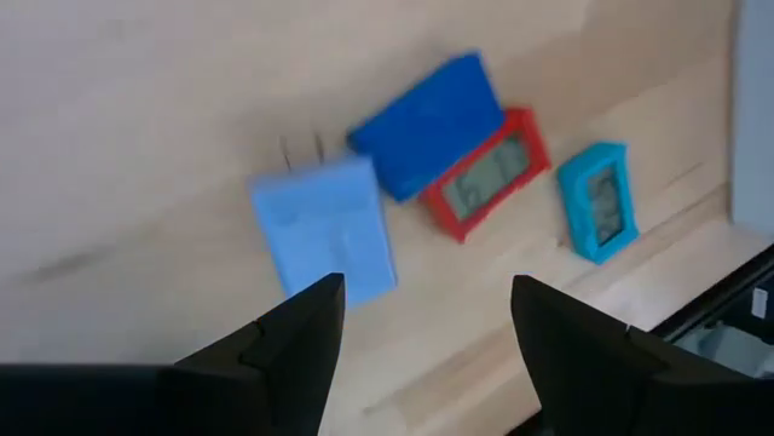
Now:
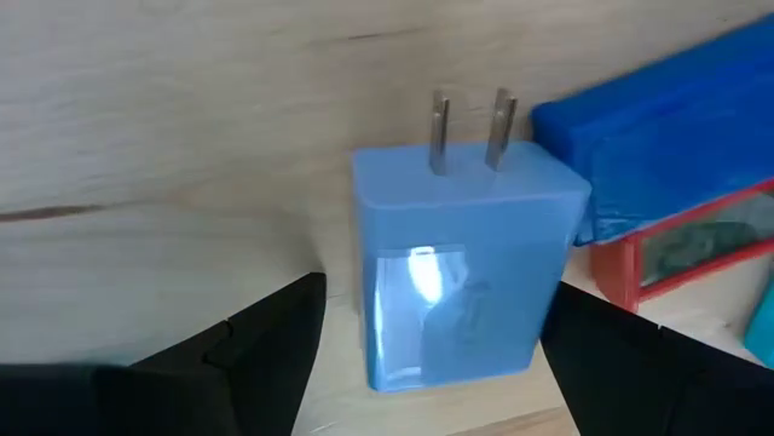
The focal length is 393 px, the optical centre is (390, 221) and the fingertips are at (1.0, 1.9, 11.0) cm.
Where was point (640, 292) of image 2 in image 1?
[462, 225]
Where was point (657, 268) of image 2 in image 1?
[466, 207]
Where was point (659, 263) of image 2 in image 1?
[465, 204]
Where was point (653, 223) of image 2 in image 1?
[436, 179]
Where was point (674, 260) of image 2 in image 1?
[473, 200]
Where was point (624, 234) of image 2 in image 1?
[419, 186]
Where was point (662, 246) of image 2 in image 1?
[460, 193]
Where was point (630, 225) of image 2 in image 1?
[420, 181]
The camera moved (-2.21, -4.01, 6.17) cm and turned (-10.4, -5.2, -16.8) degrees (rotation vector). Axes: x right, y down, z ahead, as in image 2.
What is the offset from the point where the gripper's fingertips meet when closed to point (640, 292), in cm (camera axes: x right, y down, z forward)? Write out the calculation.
Same point in image 1: (462, 225)
Lens distortion: small
Corrected for the turn = (462, 225) rotated by (10.4, 5.2, 16.8) degrees = (506, 180)
Disparity in x = 506 - 640 = -134 px
Pixels from centre = 506 - 390 = 116 px
Depth = (focal length × move right - pixels from centre × move ahead) / disparity = (393 × (-2.21) - 116 × 6.17) / (-134) = (-868.53 - 715.72) / (-134) = -1584.25 / (-134) = 11.8 cm
Right of the camera = (x - centre x) × depth / focal length = (640 - 390) × 11.8 / 393 = 7.5 cm
Down from the camera = (y - centre y) × depth / focal length = (292 - 221) × 11.8 / 393 = 2.1 cm
Offset = (right, down, depth) - fingertips = (7.5, 2.1, 11.8) - (1.0, 1.9, 11.0) = (6.5, 0.2, 0.8) cm
Between the fingers? no
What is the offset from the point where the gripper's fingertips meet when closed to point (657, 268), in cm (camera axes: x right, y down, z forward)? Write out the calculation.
Same point in image 1: (466, 207)
Lens distortion: small
Corrected for the turn = (466, 207) rotated by (10.4, 5.2, 16.8) degrees = (517, 163)
Disparity in x = 517 - 657 = -140 px
Pixels from centre = 517 - 390 = 127 px
Depth = (focal length × move right - pixels from centre × move ahead) / disparity = (393 × (-2.21) - 127 × 6.17) / (-140) = (-868.53 - 783.59) / (-140) = -1652.12 / (-140) = 11.8 cm
Right of the camera = (x - centre x) × depth / focal length = (657 - 390) × 11.8 / 393 = 8.0 cm
Down from the camera = (y - centre y) × depth / focal length = (268 - 221) × 11.8 / 393 = 1.4 cm
Offset = (right, down, depth) - fingertips = (8.0, 1.4, 11.8) - (1.0, 1.9, 11.0) = (7.0, -0.5, 0.8) cm
Between the fingers? no
